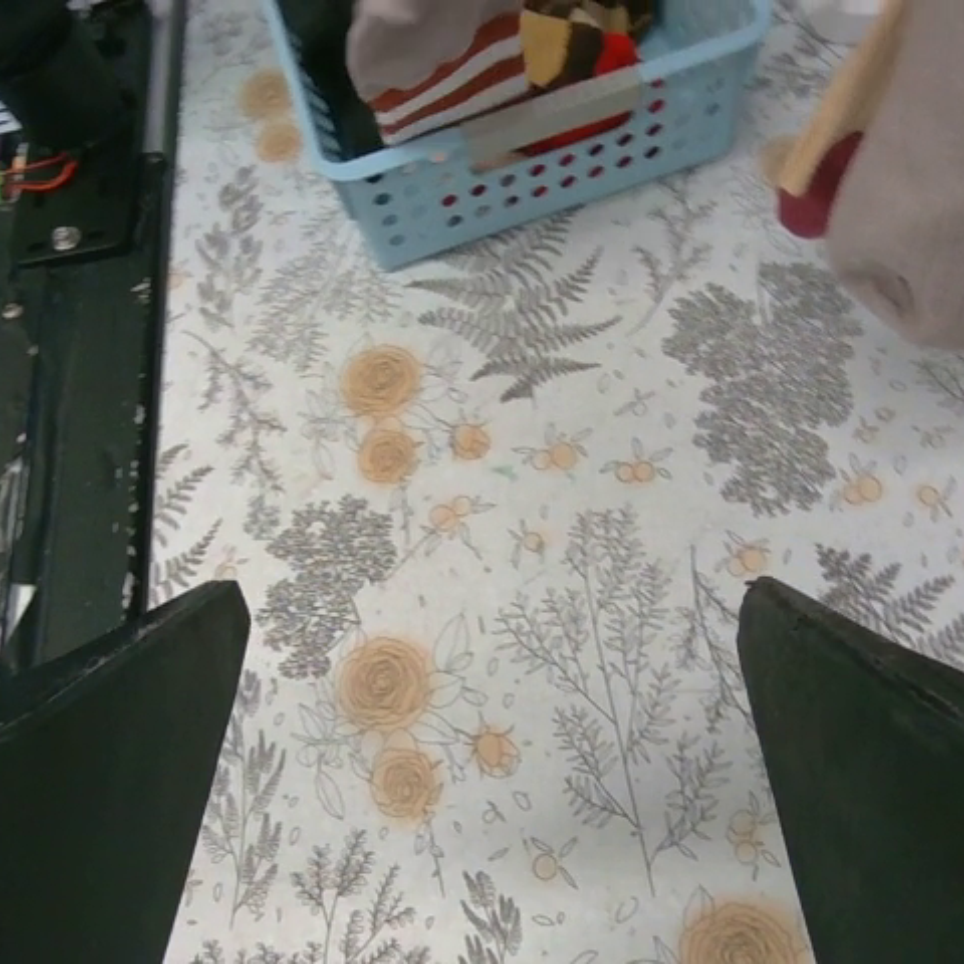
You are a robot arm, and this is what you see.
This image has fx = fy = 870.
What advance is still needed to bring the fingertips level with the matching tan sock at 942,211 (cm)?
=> ~13.9 centimeters.
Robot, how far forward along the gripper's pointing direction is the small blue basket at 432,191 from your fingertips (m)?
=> ~0.281 meters.
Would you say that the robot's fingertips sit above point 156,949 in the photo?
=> Yes.
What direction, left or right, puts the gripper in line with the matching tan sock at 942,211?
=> Right.
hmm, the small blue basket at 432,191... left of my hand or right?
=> Left.
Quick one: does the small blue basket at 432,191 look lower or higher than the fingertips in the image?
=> Higher.
